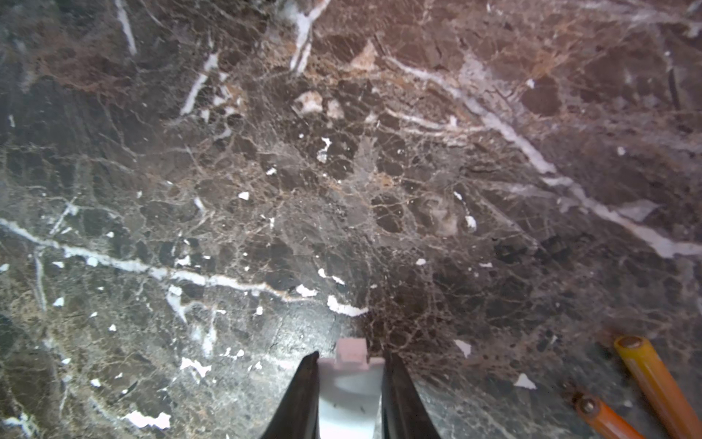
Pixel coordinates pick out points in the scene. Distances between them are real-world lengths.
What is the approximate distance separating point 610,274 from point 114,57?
0.29 metres

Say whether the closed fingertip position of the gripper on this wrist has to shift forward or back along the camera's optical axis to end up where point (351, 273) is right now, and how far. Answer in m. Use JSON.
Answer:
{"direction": "forward", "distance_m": 0.031}

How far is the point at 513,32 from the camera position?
116mm

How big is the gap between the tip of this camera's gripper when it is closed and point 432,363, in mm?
48

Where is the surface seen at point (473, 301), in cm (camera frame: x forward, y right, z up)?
(11.5, 5.8, -3.2)

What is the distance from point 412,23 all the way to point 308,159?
0.08 m

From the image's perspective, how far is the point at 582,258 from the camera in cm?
10.7

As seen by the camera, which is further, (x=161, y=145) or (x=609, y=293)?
(x=161, y=145)

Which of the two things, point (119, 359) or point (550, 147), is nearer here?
point (550, 147)

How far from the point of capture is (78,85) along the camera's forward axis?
0.16 meters

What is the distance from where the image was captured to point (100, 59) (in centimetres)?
16.1

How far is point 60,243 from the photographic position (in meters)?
0.16

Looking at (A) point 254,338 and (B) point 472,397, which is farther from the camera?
(A) point 254,338

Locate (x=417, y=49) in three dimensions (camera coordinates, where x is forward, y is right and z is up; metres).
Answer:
(0.123, 0.035, 0.084)

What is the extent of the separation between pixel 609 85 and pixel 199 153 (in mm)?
206

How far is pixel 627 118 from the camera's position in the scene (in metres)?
0.11

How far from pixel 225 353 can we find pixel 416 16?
0.20m

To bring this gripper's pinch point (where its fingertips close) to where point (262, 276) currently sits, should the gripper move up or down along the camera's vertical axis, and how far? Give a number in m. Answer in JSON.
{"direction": "up", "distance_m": 0.026}

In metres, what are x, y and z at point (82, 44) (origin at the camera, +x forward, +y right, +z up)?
(0.164, -0.177, 0.114)

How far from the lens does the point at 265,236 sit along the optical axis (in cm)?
13.5

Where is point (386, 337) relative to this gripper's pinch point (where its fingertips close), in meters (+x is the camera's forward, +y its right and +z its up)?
(0.027, 0.020, 0.000)

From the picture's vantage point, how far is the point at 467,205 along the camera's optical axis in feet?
0.38

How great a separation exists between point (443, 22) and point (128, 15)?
0.19 m

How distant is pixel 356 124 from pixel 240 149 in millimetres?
67

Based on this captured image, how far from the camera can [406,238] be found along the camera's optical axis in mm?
121
